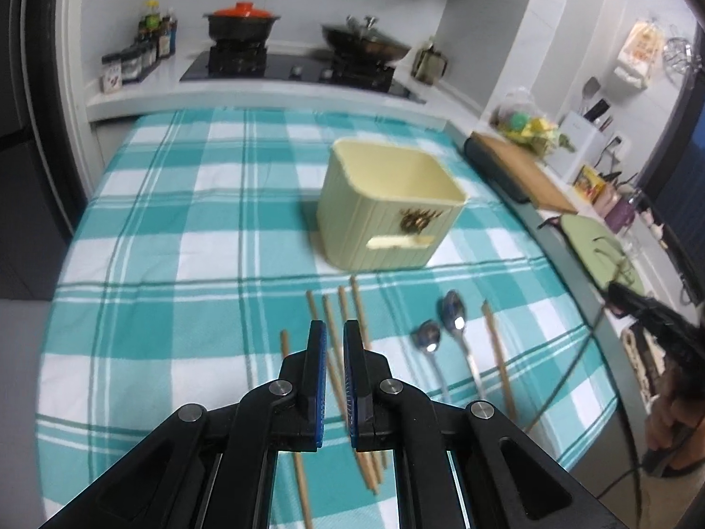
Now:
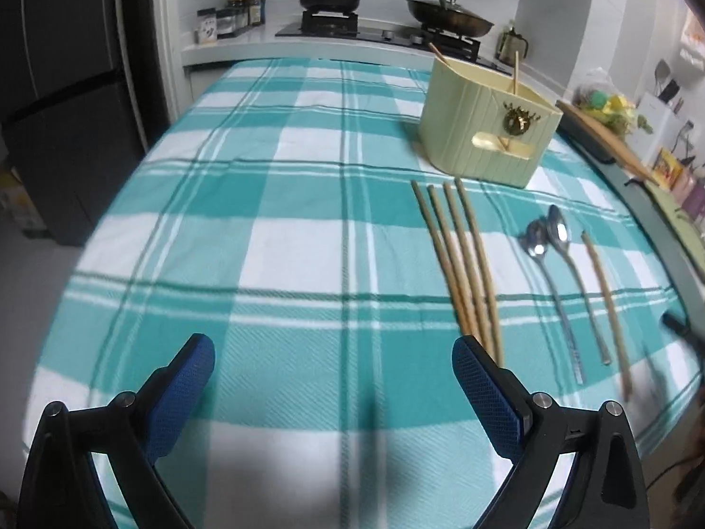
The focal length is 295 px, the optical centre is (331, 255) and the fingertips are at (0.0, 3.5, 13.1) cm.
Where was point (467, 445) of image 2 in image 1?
[364, 522]
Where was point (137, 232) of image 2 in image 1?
[77, 376]
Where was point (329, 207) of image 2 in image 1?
[231, 340]
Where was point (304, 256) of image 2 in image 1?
[218, 396]
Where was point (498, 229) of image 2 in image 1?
[390, 333]
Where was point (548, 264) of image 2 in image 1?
[440, 355]
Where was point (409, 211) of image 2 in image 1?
[304, 330]
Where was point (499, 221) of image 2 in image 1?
[392, 323]
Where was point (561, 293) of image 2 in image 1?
[450, 383]
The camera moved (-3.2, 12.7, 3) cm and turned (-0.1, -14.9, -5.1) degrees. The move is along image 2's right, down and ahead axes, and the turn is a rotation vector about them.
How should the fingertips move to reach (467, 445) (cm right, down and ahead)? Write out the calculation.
In image 1: (364, 522)
Lens distortion: too large to triangulate
Estimated depth: about 14.3 cm
Right of the camera: about 8.6 cm
Down from the camera: about 12.0 cm
From the fingertips = (right, down, depth) - fingertips = (8.6, 12.0, 14.3) - (0.0, 3.5, 13.1) = (8.6, 8.5, 1.2) cm
Between the fingers? no
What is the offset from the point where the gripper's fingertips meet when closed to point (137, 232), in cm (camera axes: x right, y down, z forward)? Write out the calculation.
In image 1: (77, 376)
Lens distortion: too large to triangulate
Estimated depth: about 23.7 cm
Right of the camera: about -18.6 cm
Down from the camera: about -2.2 cm
From the fingertips = (right, down, depth) - fingertips = (-18.6, -2.2, 23.7) - (0.0, 3.5, 13.1) = (-18.6, -5.7, 10.6) cm
Between the fingers? no
